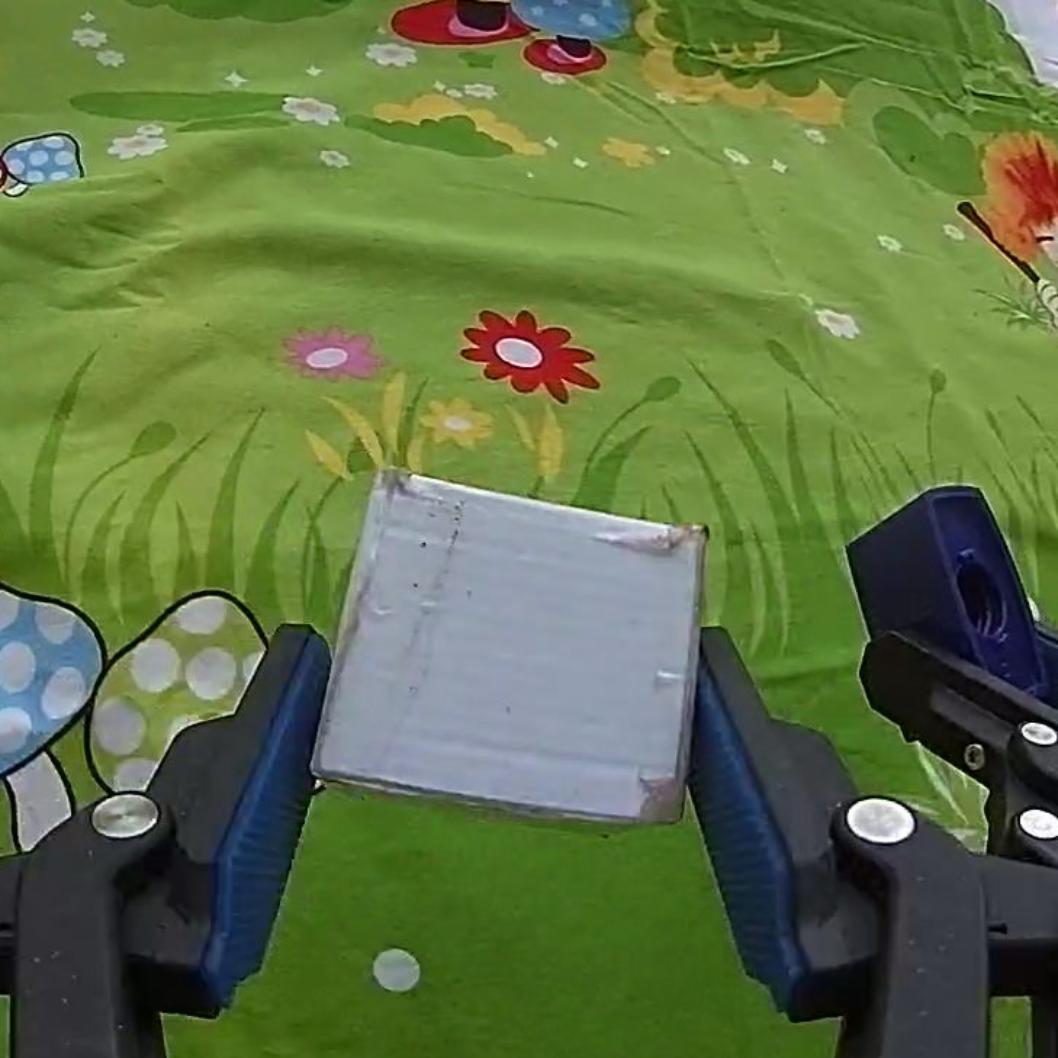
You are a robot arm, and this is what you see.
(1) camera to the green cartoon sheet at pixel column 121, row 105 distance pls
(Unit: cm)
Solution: It's about 28.6 centimeters away.
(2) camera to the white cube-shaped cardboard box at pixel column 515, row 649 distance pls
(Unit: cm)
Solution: It's about 10.4 centimeters away.
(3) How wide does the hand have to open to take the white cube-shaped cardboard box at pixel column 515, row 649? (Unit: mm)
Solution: Around 43 millimeters, I'd say.
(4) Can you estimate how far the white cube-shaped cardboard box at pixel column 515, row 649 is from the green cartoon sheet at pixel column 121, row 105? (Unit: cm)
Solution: Around 26.5 centimeters, point to point.
